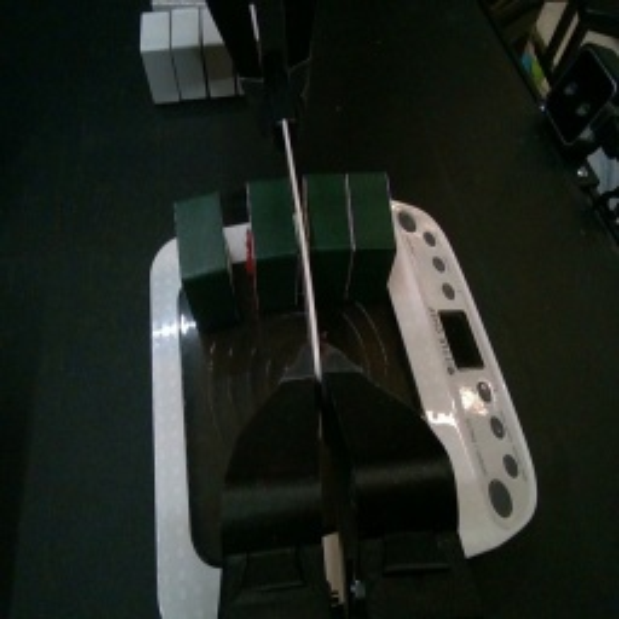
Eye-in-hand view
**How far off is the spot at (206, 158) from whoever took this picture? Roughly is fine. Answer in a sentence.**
The spot at (206, 158) has a depth from the camera of 290 mm.

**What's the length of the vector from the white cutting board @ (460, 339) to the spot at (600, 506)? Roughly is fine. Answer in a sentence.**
The direct distance between the white cutting board @ (460, 339) and the spot at (600, 506) works out to 103 mm.

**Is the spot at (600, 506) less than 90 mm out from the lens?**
no

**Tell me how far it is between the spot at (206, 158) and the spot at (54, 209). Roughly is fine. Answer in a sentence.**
The estimated distance from the spot at (54, 209) to the spot at (206, 158) is 110 mm.

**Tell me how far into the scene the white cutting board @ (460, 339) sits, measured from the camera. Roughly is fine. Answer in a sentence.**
From the lens, the white cutting board @ (460, 339) is about 226 mm away.

